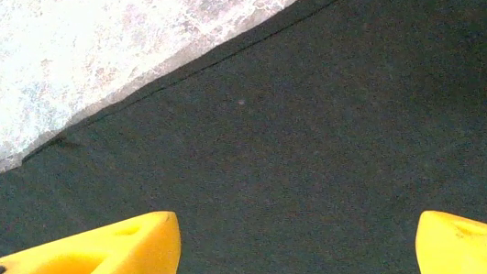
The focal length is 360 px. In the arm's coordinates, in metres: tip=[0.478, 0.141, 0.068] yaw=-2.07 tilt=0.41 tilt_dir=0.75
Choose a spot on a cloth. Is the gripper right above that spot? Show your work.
Cloth: at (415, 87)
Where the gripper would land: (345, 150)
Offset right in the picture: about 0.023 m
Offset up in the picture: about 0.027 m
Picture right, in the arm's axes = (cos(yaw), sin(yaw)) = (cos(-2.07), sin(-2.07)) = (-0.479, -0.878)
Picture up, in the arm's axes = (-sin(yaw), cos(yaw)) = (0.878, -0.479)
Move = offset right * picture right + offset up * picture up = 0.023 * (-0.479, -0.878) + 0.027 * (0.878, -0.479) = (0.013, -0.033) m
Goal = tip + move = (0.478, 0.141) + (0.013, -0.033) = (0.491, 0.108) m
Distance to move = sqrt(0.013^2 + (-0.033)^2) = 0.035 m
Lined up (within 0.02 m)? 0.035 >= 0.02, so no
